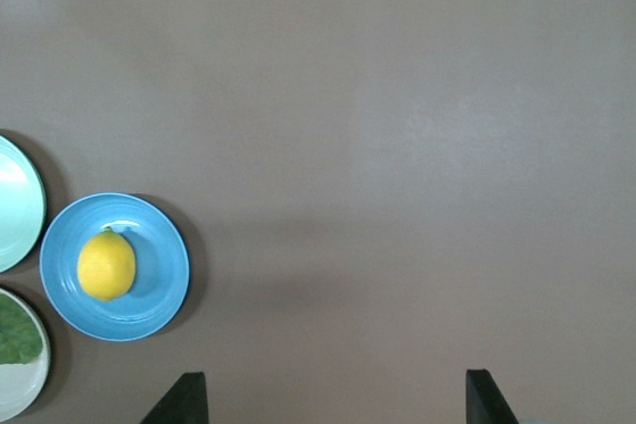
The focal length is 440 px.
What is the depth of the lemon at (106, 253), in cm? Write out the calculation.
Actual size ≈ 9.0 cm
Opposite edges: (106, 229), (106, 300)
Size in pixels = 300 − 229 = 71 px
Depth = focal length × actual size / size in pixels = 440 × 9.0 / 71 = 55.8 cm
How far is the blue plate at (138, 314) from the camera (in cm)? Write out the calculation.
Actual size ≈ 19.5 cm
Opposite edges: (40, 267), (189, 267)
Size in pixels = 189 − 40 = 149 px
Depth = focal length × actual size / size in pixels = 440 × 19.5 / 149 = 57.6 cm
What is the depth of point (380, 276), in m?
0.581
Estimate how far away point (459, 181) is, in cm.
56.5
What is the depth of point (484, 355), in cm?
58.6
